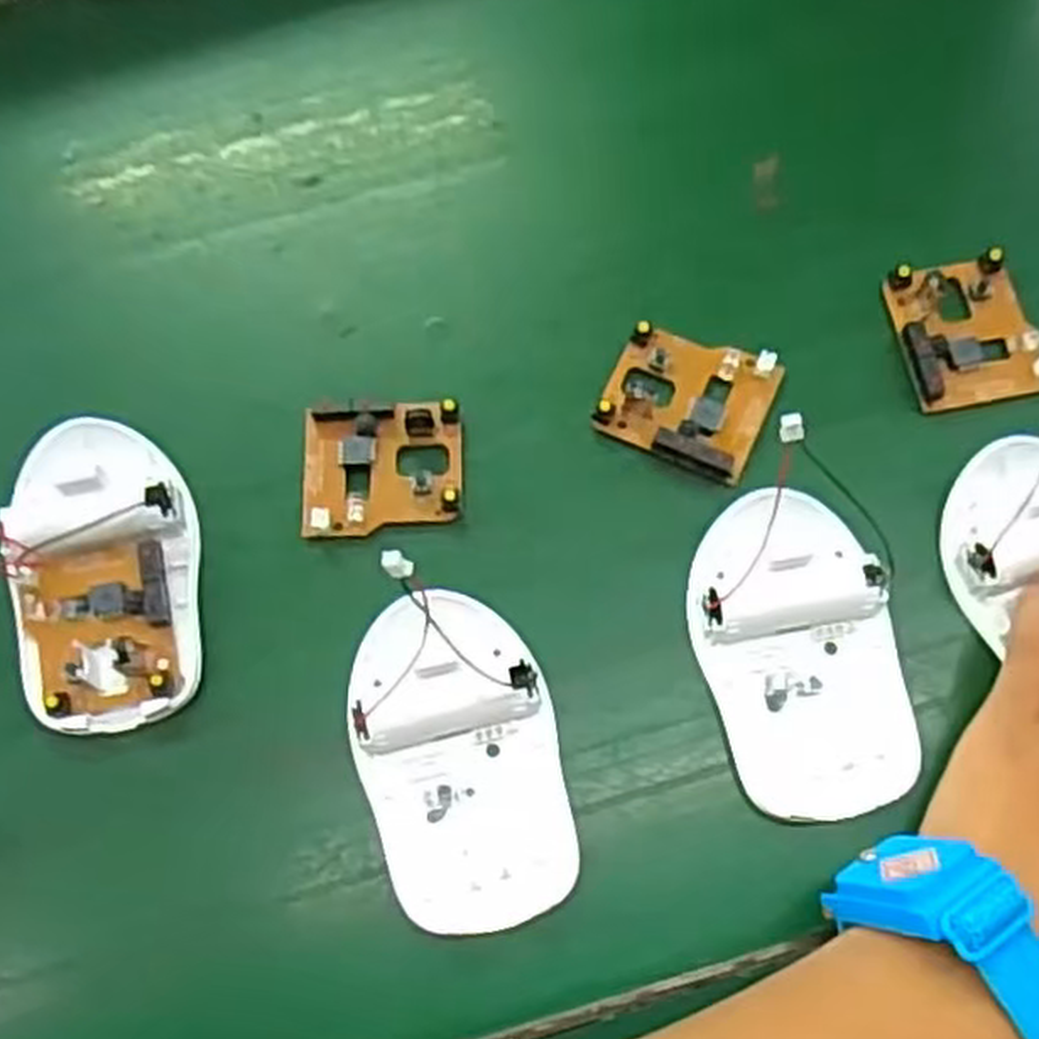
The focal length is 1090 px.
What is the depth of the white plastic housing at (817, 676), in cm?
32.1
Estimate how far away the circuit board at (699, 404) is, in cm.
34.9
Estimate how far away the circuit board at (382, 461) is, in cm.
34.3
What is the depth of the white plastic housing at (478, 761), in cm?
31.3
